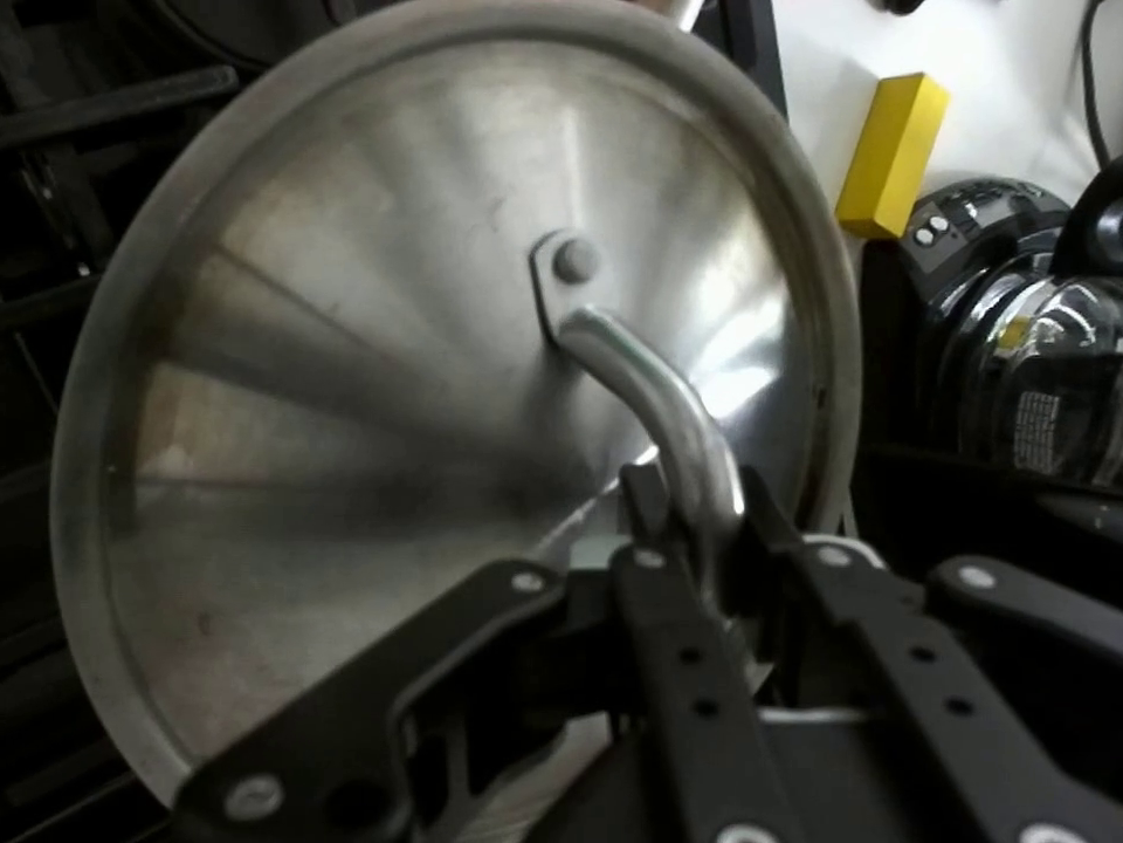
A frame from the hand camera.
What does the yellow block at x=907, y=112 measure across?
~3.7cm
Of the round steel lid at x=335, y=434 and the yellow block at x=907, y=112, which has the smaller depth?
the round steel lid
